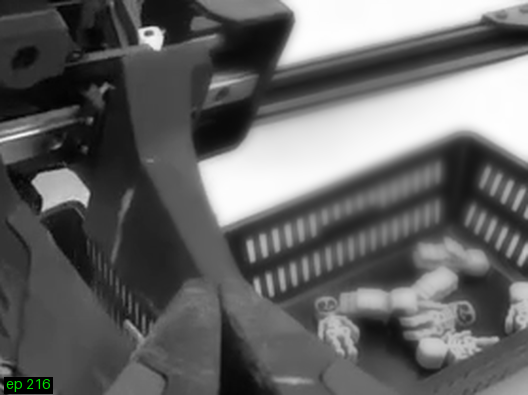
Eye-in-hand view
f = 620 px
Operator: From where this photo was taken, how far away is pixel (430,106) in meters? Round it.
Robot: about 0.45m
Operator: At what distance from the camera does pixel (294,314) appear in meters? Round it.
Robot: about 0.31m
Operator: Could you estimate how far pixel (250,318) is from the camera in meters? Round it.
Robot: about 0.09m
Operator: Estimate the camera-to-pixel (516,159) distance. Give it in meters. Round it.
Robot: about 0.32m
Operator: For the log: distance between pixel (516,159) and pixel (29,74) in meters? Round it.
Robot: about 0.25m
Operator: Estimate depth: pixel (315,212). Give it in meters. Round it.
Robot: about 0.31m
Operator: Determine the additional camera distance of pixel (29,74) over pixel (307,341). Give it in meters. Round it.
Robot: about 0.06m
